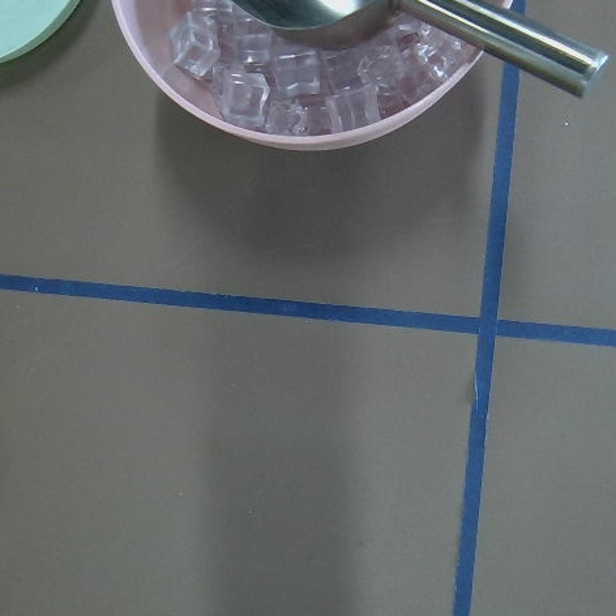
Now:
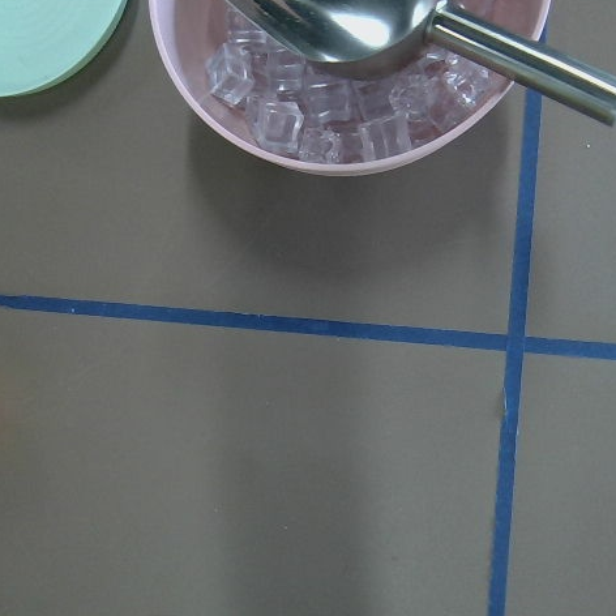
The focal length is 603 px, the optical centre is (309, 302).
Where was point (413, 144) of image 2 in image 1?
[381, 116]
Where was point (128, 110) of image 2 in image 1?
[95, 82]
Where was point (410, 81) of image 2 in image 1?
[379, 52]
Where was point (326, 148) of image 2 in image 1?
[294, 121]
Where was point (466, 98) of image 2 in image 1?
[438, 71]
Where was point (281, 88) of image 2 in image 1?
[249, 59]
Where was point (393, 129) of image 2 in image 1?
[361, 102]
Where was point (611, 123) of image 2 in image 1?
[580, 94]
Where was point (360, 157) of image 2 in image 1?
[329, 131]
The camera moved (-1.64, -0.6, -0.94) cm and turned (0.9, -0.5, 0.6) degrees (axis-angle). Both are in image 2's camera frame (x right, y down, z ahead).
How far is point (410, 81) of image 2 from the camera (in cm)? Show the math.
In image 1: (379, 52)
Lens distortion: small
With the camera's turn undone = (379, 52) rotated by (-0.9, 0.5, -0.6) degrees = (381, 62)
Disparity in x = 381 − 410 = -29 px
Pixels from centre = 381 − 309 = 72 px
Depth = (focal length × move right − pixels from centre × move ahead) ÷ disparity = (603 × (-1.64) − 72 × (-0.94)) ÷ (-29) = (-988.92 − (-67.68)) ÷ (-29) = -921.24 ÷ (-29) = 31.8 cm
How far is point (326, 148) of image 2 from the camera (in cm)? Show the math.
In image 1: (294, 121)
Lens distortion: small
With the camera's turn undone = (294, 121) rotated by (-0.9, 0.5, -0.6) degrees = (297, 131)
Disparity in x = 297 − 326 = -29 px
Pixels from centre = 297 − 309 = -12 px
Depth = (focal length × move right − pixels from centre × move ahead) ÷ disparity = (603 × (-1.64) − (-12) × (-0.94)) ÷ (-29) = (-988.92 − 11.28) ÷ (-29) = -1000.2 ÷ (-29) = 34.5 cm
